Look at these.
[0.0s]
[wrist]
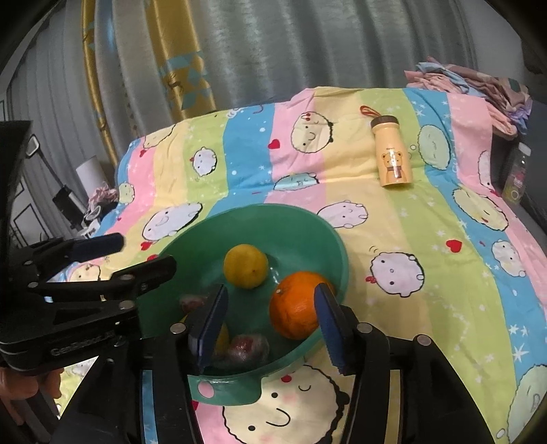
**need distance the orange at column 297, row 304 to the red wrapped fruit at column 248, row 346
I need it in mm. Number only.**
60

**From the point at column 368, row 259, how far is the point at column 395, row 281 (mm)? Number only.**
47

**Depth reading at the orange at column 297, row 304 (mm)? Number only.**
162

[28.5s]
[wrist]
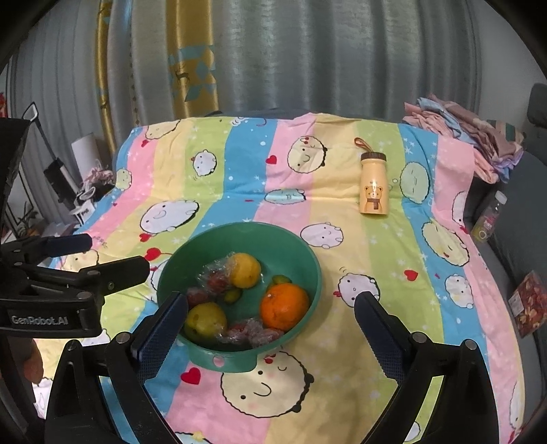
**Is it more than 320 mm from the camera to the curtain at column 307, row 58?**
yes

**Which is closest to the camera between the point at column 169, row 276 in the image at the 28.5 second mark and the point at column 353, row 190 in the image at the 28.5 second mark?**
point at column 169, row 276 in the image at the 28.5 second mark

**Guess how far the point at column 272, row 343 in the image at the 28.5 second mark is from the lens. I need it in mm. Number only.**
179

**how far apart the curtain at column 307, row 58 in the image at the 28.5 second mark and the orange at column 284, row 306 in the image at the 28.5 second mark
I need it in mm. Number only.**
917

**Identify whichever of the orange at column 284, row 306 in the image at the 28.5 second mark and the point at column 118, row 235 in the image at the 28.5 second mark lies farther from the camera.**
point at column 118, row 235 in the image at the 28.5 second mark

